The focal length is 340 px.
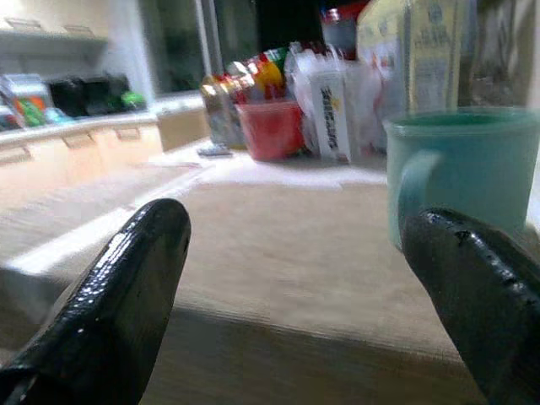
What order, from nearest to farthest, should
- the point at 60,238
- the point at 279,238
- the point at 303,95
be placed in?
the point at 279,238
the point at 60,238
the point at 303,95

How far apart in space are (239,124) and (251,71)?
9.2cm

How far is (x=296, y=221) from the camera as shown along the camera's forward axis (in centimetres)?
28.1

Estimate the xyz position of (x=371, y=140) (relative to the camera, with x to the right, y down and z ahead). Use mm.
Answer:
(139, -76, 461)

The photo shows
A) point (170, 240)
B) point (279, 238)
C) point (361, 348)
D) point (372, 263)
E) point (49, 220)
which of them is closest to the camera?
point (170, 240)

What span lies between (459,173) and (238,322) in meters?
0.132

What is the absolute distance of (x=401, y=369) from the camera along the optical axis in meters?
0.142

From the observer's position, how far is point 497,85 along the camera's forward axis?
0.445 m

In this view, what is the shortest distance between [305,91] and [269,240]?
0.259 m

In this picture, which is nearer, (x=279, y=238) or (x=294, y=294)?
(x=294, y=294)

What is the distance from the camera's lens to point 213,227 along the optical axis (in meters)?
0.291

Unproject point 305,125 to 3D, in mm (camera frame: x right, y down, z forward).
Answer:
(51, -100, 478)

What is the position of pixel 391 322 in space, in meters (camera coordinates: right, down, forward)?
(0.055, 0.056, 0.155)

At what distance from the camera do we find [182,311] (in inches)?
7.35

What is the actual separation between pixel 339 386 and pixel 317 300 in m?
0.040

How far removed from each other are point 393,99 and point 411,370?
1.159 ft

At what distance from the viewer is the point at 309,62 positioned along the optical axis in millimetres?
433

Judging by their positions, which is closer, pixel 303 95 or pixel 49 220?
pixel 49 220

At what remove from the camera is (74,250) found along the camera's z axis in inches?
11.01

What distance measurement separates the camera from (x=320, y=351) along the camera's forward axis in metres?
0.156

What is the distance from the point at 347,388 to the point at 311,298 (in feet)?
0.143

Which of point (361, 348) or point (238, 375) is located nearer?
point (361, 348)

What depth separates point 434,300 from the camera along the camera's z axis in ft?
0.286
